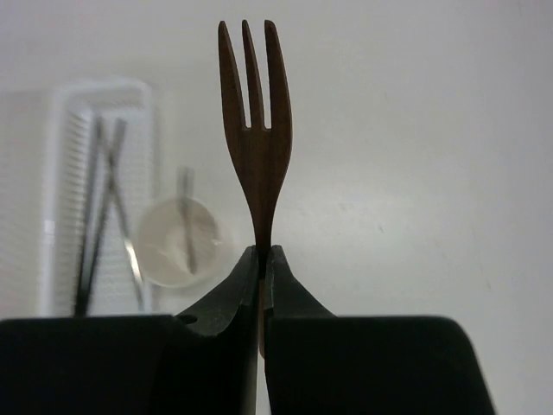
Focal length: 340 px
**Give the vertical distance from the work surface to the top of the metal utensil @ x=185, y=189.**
7.9 cm

